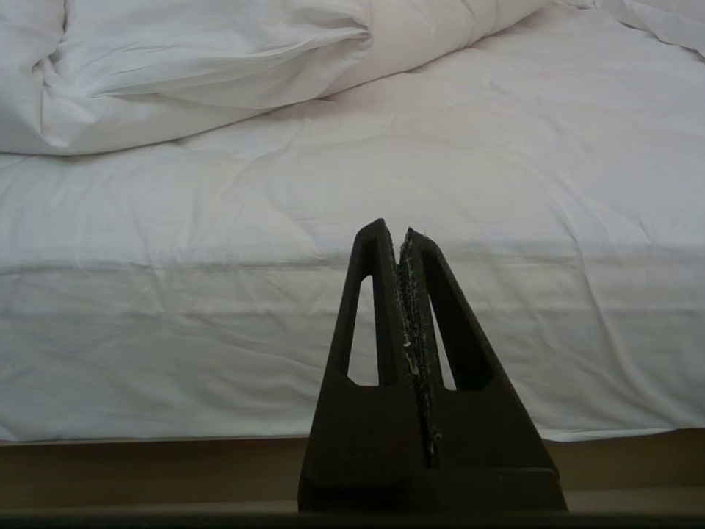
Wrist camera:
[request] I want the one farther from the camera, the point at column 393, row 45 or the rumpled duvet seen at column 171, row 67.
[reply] point at column 393, row 45
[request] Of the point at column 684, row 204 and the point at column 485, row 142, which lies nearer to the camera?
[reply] point at column 684, row 204
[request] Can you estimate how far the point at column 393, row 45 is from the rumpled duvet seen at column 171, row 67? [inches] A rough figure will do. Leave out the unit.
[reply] 12
